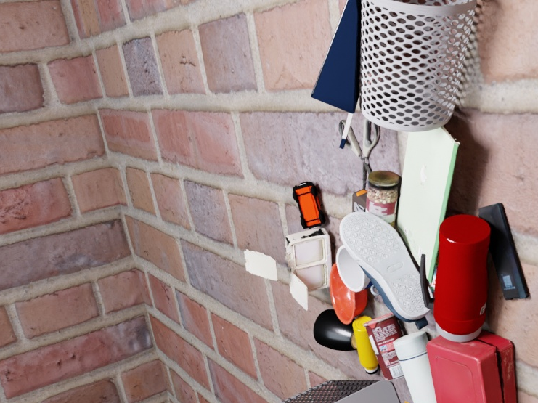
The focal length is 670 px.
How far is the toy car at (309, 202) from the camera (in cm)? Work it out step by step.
Endpoints: (303, 182), (314, 227)
Physical size ≈ 10.0 cm
Size in pixels = √((314 − 303)² + (227 − 182)²) = 46 px
Distance from the camera = focal length × physical size ÷ size in pixels = 670 × 10.0 ÷ 46 = 145.7 cm
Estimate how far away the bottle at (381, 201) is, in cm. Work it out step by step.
Endpoints: (388, 170), (382, 219)
Physical size ≈ 8.8 cm
Size in pixels = √((388 − 382)² + (219 − 170)²) = 49 px
Distance from the camera = focal length × physical size ÷ size in pixels = 670 × 8.8 ÷ 49 = 120.3 cm
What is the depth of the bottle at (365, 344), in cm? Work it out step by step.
Endpoints: (360, 316), (368, 373)
Physical size ≈ 12.1 cm
Size in pixels = √((368 − 360)² + (373 − 316)²) = 58 px
Distance from the camera = focal length × physical size ÷ size in pixels = 670 × 12.1 ÷ 58 = 139.8 cm
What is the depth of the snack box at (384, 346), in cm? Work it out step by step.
Endpoints: (379, 316), (401, 377)
Physical size ≈ 12.6 cm
Size in pixels = √((401 − 379)² + (377 − 316)²) = 65 px
Distance from the camera = focal length × physical size ÷ size in pixels = 670 × 12.6 ÷ 65 = 129.9 cm
